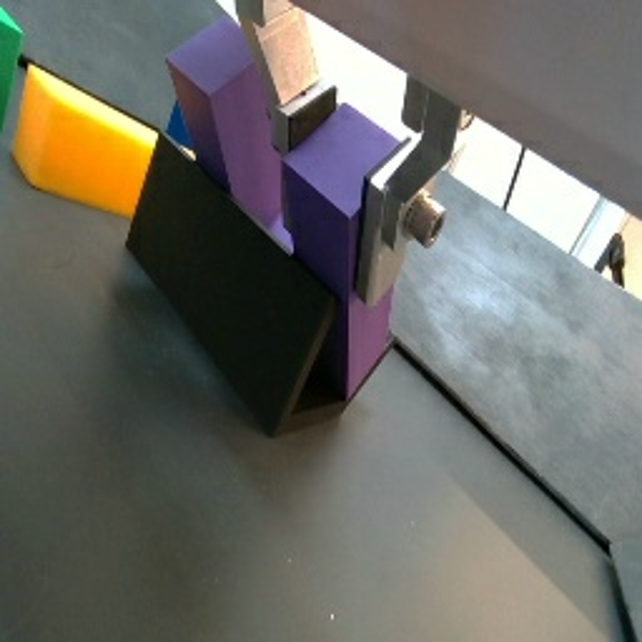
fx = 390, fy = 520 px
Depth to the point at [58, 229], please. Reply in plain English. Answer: That's 0.179 metres.
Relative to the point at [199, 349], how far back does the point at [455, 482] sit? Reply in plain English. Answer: Looks like 0.050 metres.
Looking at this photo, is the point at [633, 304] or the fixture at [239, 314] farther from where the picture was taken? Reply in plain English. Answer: Farther: the point at [633, 304]
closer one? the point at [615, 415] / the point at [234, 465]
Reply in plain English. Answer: The point at [234, 465] sits closer.
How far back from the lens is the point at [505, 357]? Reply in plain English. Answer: The depth is 0.354 metres.
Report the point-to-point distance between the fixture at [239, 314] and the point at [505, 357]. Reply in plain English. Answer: Looks like 0.281 metres.
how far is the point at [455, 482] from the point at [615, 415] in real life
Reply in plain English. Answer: About 0.202 metres, straight-line.
